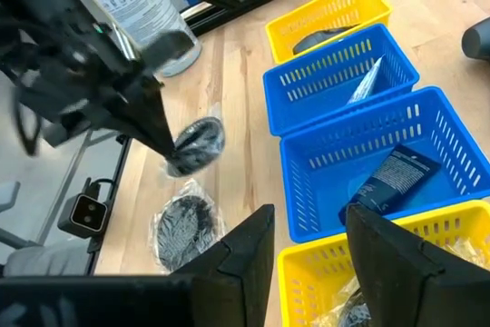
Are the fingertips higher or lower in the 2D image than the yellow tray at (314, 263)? The fingertips are higher in the 2D image.
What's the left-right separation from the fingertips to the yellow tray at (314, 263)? Roughly 1.6 cm to the right for the yellow tray at (314, 263).
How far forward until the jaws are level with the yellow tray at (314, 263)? Looks like 9.5 cm.
